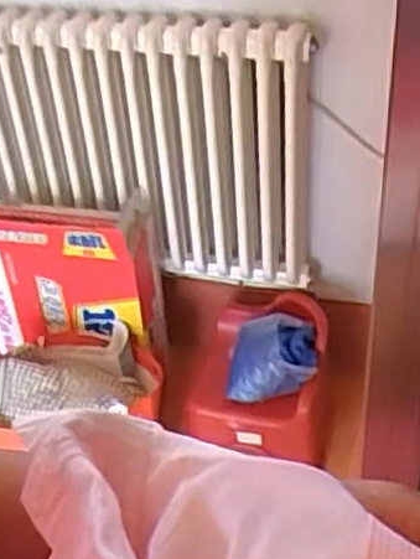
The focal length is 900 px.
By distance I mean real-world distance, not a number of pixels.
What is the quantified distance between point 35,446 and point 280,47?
1.30 meters

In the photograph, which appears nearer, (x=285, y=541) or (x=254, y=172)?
(x=285, y=541)

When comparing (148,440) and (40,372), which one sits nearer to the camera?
(148,440)

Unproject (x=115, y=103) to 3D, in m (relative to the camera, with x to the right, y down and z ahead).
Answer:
(-0.174, -0.319, 1.722)

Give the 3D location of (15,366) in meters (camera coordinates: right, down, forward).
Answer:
(-0.367, 0.163, 1.689)

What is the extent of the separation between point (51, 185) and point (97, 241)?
20.2 cm

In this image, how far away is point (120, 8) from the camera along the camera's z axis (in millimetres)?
1651

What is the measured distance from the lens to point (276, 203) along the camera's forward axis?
1.82m

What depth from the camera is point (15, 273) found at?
1.79 m

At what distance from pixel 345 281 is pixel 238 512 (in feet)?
5.61

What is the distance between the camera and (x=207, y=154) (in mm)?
1751

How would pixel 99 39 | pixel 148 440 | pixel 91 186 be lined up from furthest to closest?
pixel 91 186 → pixel 99 39 → pixel 148 440

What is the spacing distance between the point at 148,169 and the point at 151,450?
1.50m

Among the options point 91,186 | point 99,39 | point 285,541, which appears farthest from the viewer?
point 91,186

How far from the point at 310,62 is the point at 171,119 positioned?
273 millimetres

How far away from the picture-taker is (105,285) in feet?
5.76

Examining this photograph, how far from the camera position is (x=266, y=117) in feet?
5.49

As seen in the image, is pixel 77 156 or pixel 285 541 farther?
pixel 77 156

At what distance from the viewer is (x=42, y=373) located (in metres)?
1.69

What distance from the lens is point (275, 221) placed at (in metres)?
1.85

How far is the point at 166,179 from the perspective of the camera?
1793 millimetres

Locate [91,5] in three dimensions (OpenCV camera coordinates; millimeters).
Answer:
(-210, -473, 1663)

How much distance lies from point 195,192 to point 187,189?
17 millimetres
